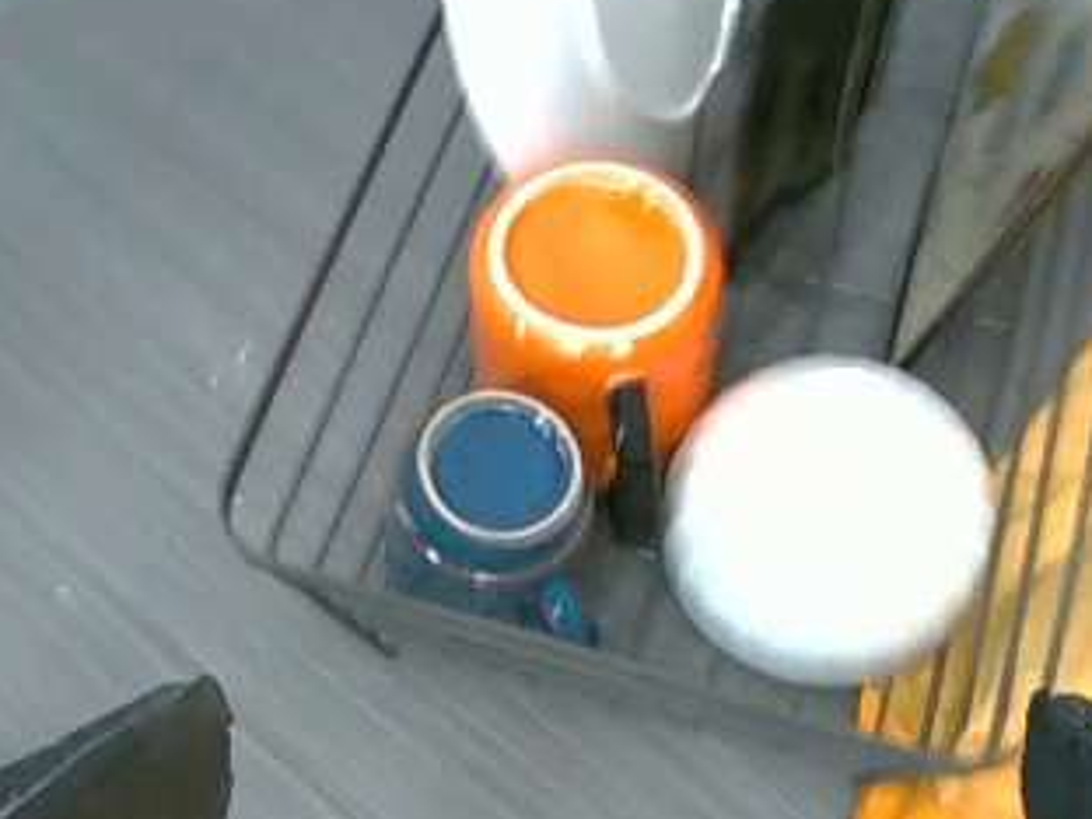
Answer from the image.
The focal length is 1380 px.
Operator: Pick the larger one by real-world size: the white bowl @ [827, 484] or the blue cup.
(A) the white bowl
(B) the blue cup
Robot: (A)
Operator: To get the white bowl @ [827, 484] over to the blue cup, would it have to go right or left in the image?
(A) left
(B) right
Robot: (A)
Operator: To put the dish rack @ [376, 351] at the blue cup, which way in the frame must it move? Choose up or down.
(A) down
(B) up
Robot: (A)
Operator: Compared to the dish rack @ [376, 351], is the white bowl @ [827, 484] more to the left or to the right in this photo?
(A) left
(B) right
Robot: (B)
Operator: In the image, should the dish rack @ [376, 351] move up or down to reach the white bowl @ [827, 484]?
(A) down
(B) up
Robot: (A)
